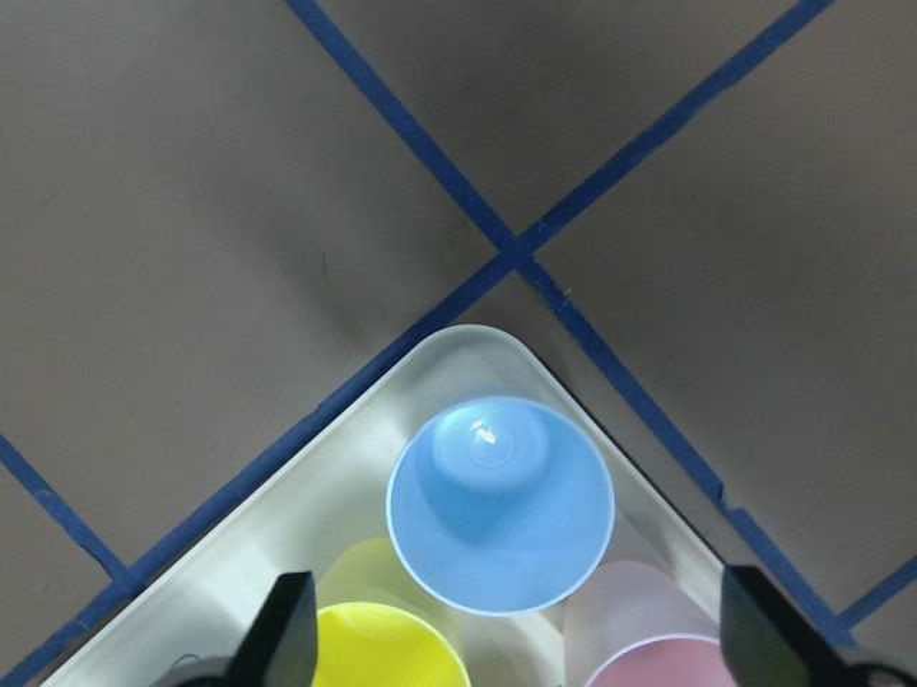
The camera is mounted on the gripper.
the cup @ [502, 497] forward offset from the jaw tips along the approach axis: 13.6 centimeters
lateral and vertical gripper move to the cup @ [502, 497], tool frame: 0.4 centimeters right and 2.6 centimeters down
